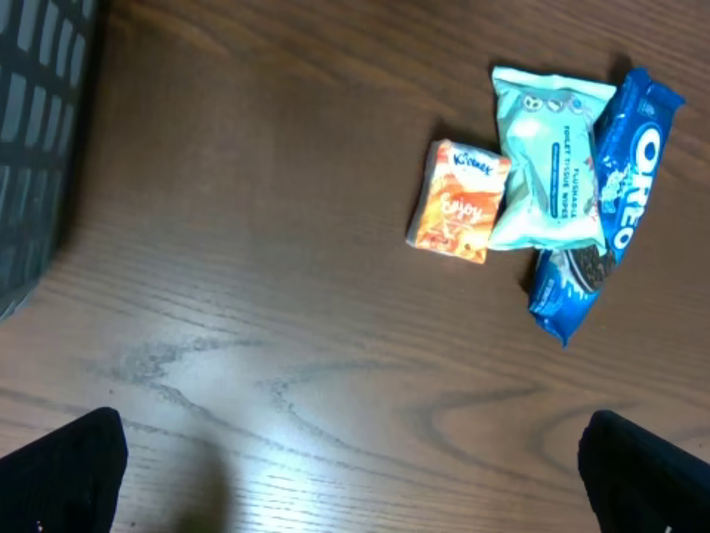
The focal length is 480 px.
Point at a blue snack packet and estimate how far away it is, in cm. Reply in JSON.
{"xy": [633, 128], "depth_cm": 32.4}
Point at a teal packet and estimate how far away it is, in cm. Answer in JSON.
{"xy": [550, 105], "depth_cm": 31.0}
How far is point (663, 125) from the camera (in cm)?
32.9
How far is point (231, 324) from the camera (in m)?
0.330
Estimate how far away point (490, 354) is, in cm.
36.3
